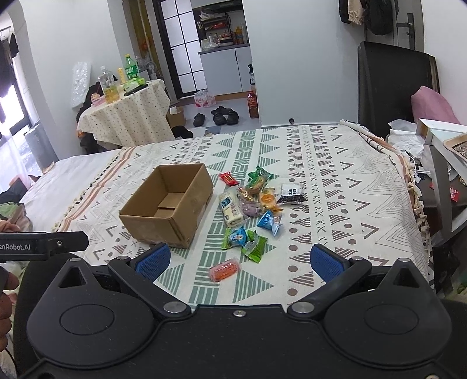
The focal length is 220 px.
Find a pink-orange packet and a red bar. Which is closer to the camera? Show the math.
Pink-orange packet: at (224, 269), depth: about 37.9 cm
Red bar: at (229, 177), depth: about 61.0 cm
Comparison: 37.9 < 61.0
Answer: pink-orange packet
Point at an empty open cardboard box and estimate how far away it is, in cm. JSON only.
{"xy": [168, 204], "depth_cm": 56.5}
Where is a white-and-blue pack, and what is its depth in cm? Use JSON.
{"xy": [231, 208], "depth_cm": 48.4}
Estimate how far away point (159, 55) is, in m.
2.823
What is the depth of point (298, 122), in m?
1.729
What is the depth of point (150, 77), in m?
2.768
